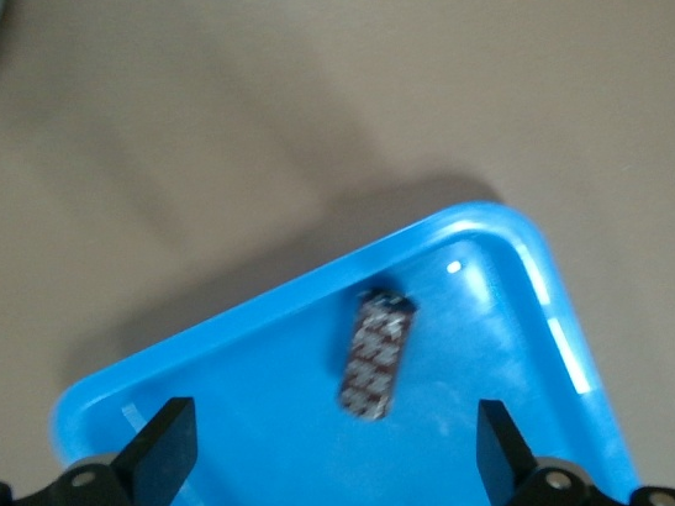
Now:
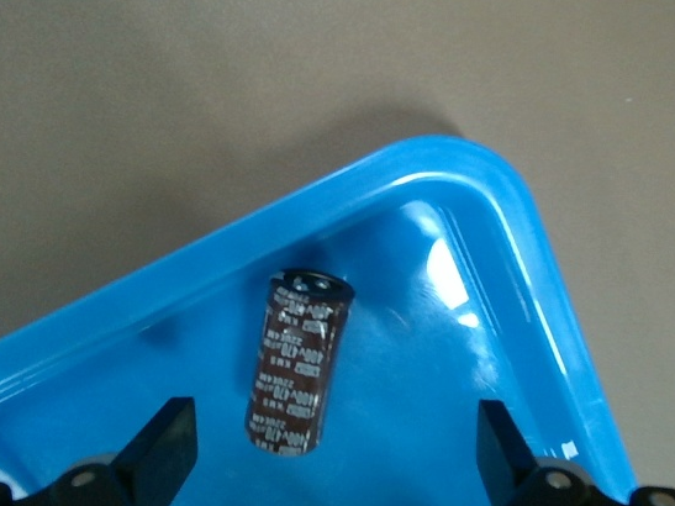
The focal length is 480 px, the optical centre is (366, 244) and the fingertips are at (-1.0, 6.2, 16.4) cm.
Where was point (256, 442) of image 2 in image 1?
[343, 410]
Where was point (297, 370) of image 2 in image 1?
[375, 360]
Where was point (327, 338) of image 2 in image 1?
[398, 338]
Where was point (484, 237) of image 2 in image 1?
[512, 270]
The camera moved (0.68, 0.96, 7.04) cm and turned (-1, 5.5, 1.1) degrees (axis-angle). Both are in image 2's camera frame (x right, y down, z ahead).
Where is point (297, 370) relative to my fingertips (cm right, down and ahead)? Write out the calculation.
Same point in image 1: (375, 360)
Lens distortion: small
Without the rotation = (375, 360) rotated by (1, -5.5, -1.1) degrees = (331, 352)
Parallax in x = 331 − 297 = 34 px
Pixels from centre = 331 − 366 = -35 px
Depth = (focal length × move right − pixels from centre × move ahead) ÷ parallax = (480 × 0.68 − (-35) × 7.04) ÷ 34 = (326.4 − (-246.4)) ÷ 34 = 572.8 ÷ 34 = 16.8 cm
Right of the camera = (x − centre x) × depth ÷ focal length = (297 − 366) × 16.8 ÷ 480 = -2.4 cm
Down from the camera = (y − centre y) × depth ÷ focal length = (370 − 244) × 16.8 ÷ 480 = 4.4 cm
From the fingertips = (right, down, depth) − fingertips = (-2.4, 4.4, 16.8) − (-1.0, 6.2, 16.4) = (-1.4, -1.8, 0.4) cm
Between the fingers? maybe
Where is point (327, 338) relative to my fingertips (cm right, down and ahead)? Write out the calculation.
Same point in image 1: (398, 338)
Lens distortion: small
Without the rotation = (398, 338) rotated by (1, -5.5, -1.1) degrees = (354, 329)
Parallax in x = 354 − 327 = 27 px
Pixels from centre = 354 − 366 = -12 px
Depth = (focal length × move right − pixels from centre × move ahead) ÷ parallax = (480 × 0.68 − (-12) × 7.04) ÷ 27 = (326.4 − (-84.48)) ÷ 27 = 410.88 ÷ 27 = 15.2 cm
Right of the camera = (x − centre x) × depth ÷ focal length = (327 − 366) × 15.2 ÷ 480 = -1.2 cm
Down from the camera = (y − centre y) × depth ÷ focal length = (338 − 244) × 15.2 ÷ 480 = 3.0 cm
From the fingertips = (right, down, depth) − fingertips = (-1.2, 3.0, 15.2) − (-1.0, 6.2, 16.4) = (-0.2, -3.2, -1.2) cm
Between the fingers? no
